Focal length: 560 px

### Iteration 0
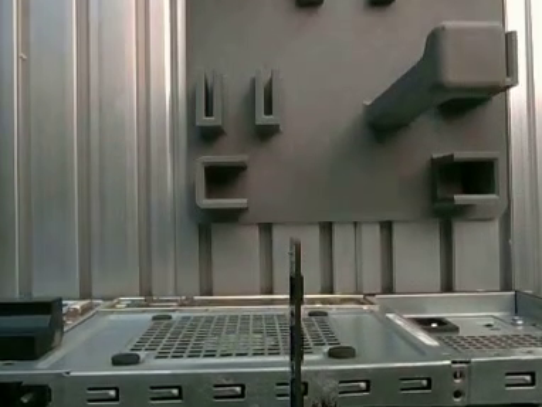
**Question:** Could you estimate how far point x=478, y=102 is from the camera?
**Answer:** 36.8 cm.

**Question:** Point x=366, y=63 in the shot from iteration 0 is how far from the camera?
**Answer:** 36.6 cm.


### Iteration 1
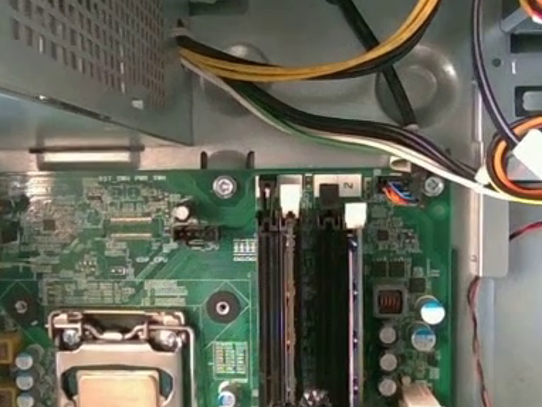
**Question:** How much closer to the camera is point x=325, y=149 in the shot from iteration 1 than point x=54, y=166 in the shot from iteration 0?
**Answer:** 15.8 cm.

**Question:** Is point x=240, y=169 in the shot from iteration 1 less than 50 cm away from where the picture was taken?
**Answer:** Yep.

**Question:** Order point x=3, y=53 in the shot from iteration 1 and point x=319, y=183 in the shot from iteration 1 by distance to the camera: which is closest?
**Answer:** Point x=3, y=53 in the shot from iteration 1.

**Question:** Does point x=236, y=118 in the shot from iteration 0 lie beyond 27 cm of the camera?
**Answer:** Yep.

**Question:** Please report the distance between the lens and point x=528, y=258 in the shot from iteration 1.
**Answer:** 20.9 cm.

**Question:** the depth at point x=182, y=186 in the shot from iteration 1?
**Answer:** 20.1 cm.

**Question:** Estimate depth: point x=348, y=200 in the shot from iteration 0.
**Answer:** 36.5 cm.

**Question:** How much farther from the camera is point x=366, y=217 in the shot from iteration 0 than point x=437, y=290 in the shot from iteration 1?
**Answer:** 16.9 cm.

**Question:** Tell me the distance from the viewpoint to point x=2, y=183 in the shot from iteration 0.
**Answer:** 36.1 cm.

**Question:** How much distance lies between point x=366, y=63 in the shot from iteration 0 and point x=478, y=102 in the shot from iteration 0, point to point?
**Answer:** 7.7 cm.

